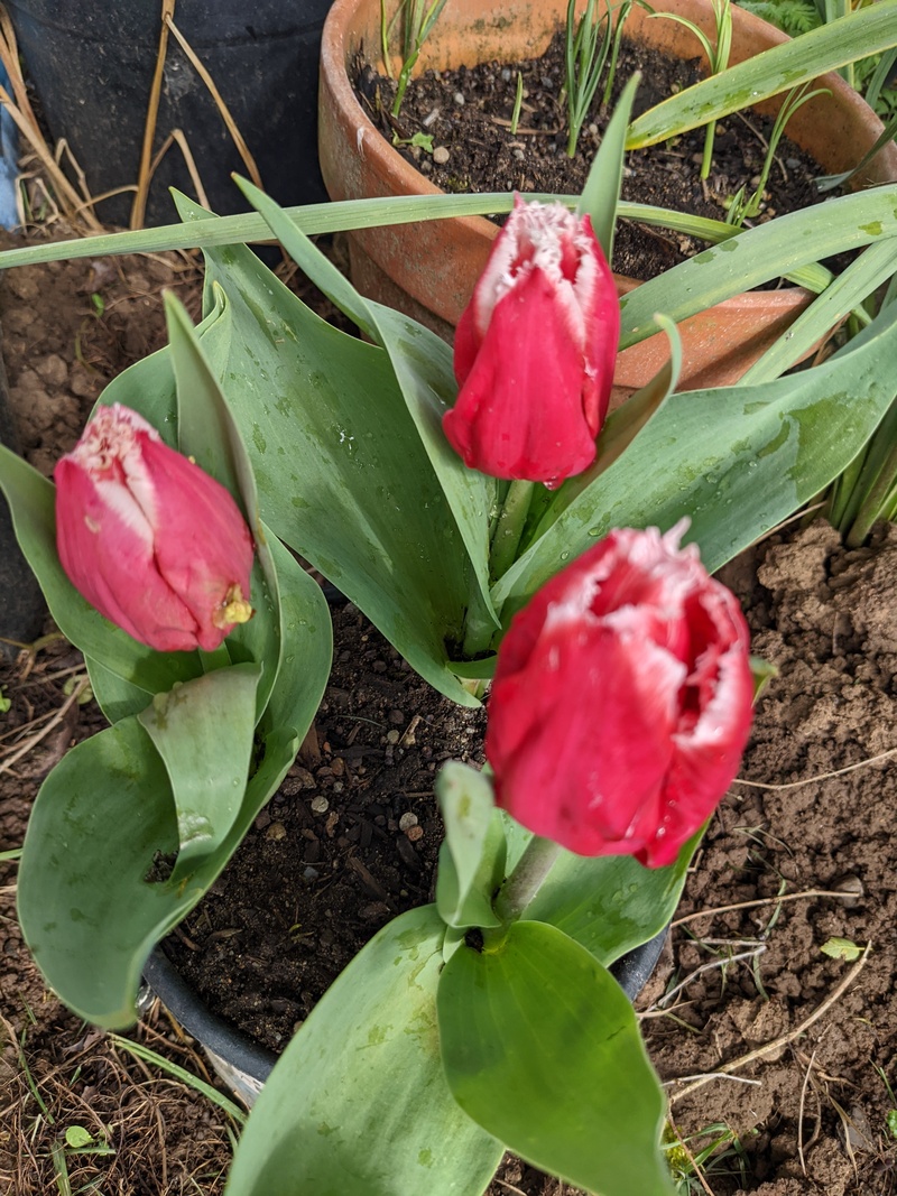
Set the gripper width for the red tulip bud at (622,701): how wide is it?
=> Approximately 55mm
